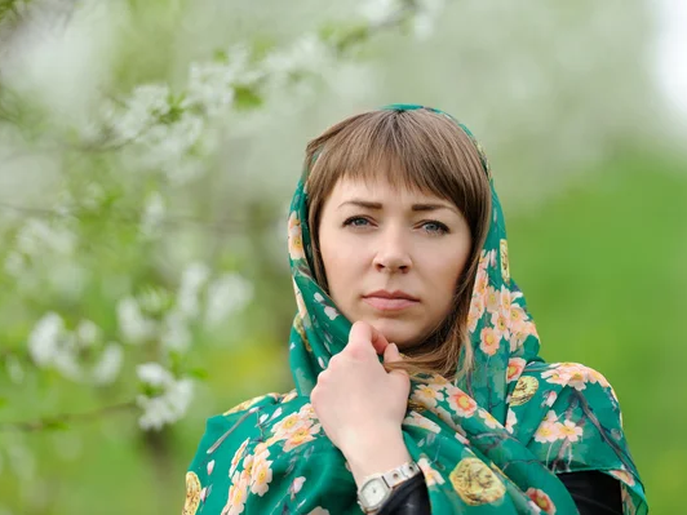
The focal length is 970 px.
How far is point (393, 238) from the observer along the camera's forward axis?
1510mm

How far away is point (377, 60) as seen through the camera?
5.91m

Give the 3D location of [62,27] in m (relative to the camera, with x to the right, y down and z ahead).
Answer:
(-0.64, -0.52, 2.21)

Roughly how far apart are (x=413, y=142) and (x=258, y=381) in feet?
17.1

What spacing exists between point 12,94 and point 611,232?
4851mm

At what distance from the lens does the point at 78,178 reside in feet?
9.20

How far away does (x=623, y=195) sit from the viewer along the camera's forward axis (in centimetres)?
659

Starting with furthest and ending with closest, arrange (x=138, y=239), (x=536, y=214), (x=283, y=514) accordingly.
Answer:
(x=536, y=214) → (x=138, y=239) → (x=283, y=514)

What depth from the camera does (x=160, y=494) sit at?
636cm

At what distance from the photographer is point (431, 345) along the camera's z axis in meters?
1.60

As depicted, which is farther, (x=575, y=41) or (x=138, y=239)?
(x=575, y=41)

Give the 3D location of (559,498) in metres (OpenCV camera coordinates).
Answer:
(0.31, 0.34, 1.37)

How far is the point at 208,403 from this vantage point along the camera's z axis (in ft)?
20.9

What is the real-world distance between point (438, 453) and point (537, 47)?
18.6ft

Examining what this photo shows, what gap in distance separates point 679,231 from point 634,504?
18.1ft

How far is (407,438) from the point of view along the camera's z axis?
142 cm

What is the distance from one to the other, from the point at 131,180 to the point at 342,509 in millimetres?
2977

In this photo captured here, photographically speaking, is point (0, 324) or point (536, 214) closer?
point (0, 324)

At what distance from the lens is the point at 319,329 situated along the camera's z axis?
1653 millimetres

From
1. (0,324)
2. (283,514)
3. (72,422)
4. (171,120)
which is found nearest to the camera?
(283,514)

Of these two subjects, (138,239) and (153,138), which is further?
(138,239)

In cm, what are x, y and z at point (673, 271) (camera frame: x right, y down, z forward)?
(226, 10, 661)

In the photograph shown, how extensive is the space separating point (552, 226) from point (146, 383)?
15.7ft
